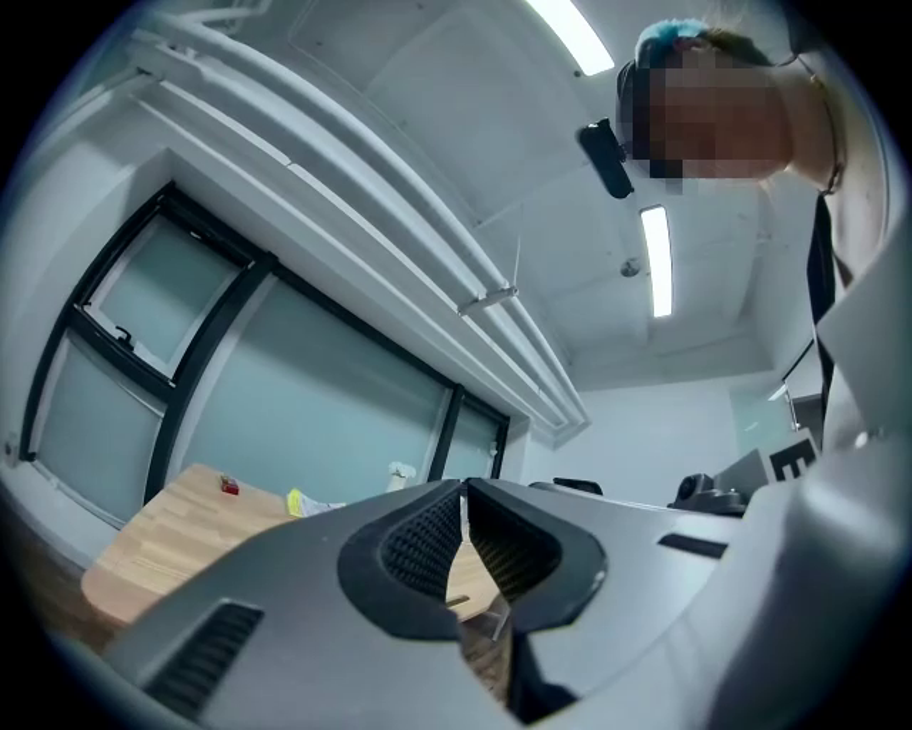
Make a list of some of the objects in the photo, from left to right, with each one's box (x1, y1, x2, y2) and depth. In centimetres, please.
yellow and white packet: [286, 488, 346, 518], 59.1 cm
white bottle: [386, 462, 416, 492], 84.5 cm

